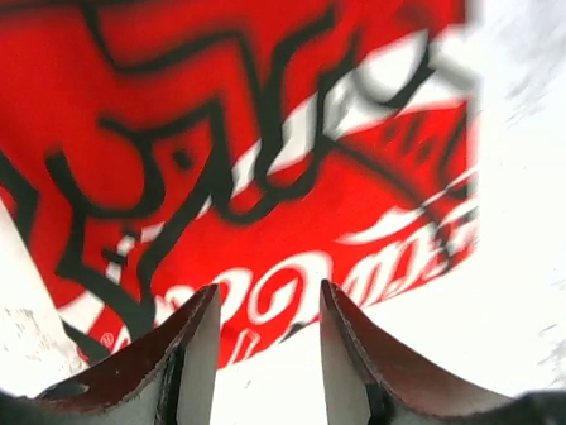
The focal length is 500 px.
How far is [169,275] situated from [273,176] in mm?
53

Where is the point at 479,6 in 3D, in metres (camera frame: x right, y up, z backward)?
(0.087, 0.091, -0.225)

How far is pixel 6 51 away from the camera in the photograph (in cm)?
14.4

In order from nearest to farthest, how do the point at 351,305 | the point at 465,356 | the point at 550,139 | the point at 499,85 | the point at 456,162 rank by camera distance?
the point at 351,305 < the point at 456,162 < the point at 499,85 < the point at 550,139 < the point at 465,356

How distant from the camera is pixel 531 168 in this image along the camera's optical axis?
0.276 m

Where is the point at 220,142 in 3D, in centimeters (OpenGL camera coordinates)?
(-2.1, 2.4, -17.0)

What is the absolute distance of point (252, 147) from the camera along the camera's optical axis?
175 mm

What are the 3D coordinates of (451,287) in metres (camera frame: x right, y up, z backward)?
(0.099, -0.044, -0.290)

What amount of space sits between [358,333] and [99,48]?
11.4 centimetres

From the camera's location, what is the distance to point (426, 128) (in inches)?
8.11

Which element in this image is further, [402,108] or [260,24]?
[402,108]

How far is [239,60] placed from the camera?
0.163m

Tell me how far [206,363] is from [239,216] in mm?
77

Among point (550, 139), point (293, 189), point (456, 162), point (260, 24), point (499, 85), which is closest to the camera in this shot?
point (260, 24)

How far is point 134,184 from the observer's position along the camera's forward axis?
16.8 centimetres

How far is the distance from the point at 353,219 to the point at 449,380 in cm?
13.1

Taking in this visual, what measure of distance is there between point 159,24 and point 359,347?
4.51 inches

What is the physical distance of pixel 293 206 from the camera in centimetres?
19.2

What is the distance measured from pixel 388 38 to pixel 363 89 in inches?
0.78

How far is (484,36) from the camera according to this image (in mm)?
231

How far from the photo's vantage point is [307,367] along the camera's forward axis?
272 mm

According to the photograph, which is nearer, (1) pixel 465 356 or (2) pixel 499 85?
(2) pixel 499 85

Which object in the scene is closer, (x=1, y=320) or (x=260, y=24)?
(x=260, y=24)
